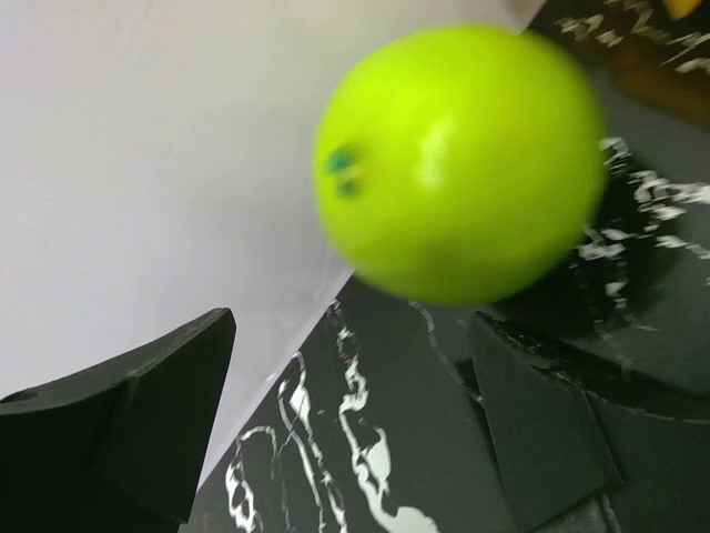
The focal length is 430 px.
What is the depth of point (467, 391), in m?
0.152
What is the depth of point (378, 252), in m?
0.117
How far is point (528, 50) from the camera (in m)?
0.104
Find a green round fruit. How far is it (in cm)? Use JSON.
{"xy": [459, 163], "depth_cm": 10.0}
